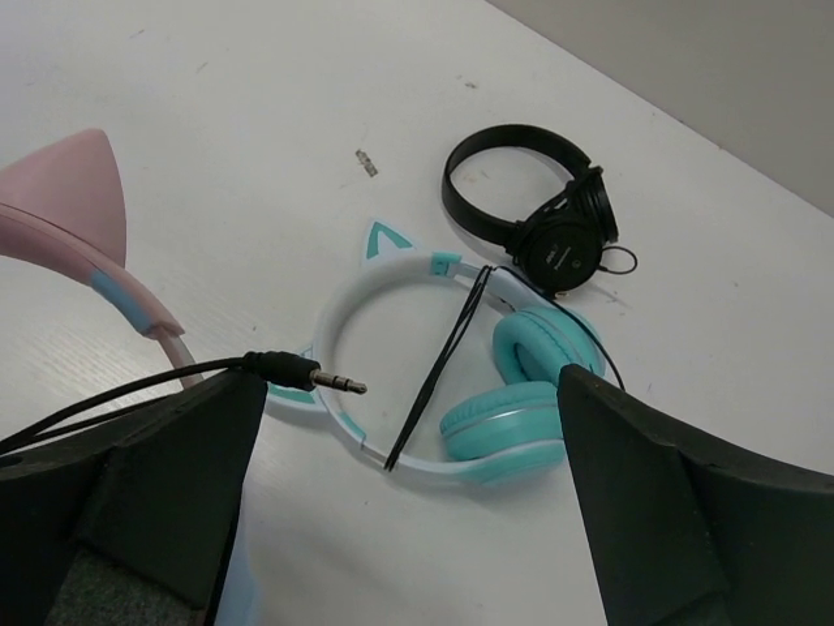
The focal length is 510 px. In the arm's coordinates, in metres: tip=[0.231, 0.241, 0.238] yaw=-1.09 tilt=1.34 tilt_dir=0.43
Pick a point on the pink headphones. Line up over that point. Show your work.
Pink headphones: at (61, 201)
Going straight down, the gripper lands at: (348, 482)
Gap right in the picture ≈ -0.110 m
Gap up in the picture ≈ 0.049 m
Picture right, in the arm's axes = (cos(yaw), sin(yaw)) = (cos(-1.09), sin(-1.09)) = (0.462, -0.887)
Picture up, in the arm's axes = (-sin(yaw), cos(yaw)) = (0.887, 0.462)
Move = gap right × picture right + gap up × picture up = -0.110 × (0.462, -0.887) + 0.049 × (0.887, 0.462) = (-0.007, 0.120) m
Goal = tip + move = (0.231, 0.241) + (-0.007, 0.120) = (0.224, 0.361) m
Distance to move = √((-0.007)² + 0.120²) = 0.120 m
Lined up before moving (within 0.02 m)? 0.120 ≥ 0.02, so no
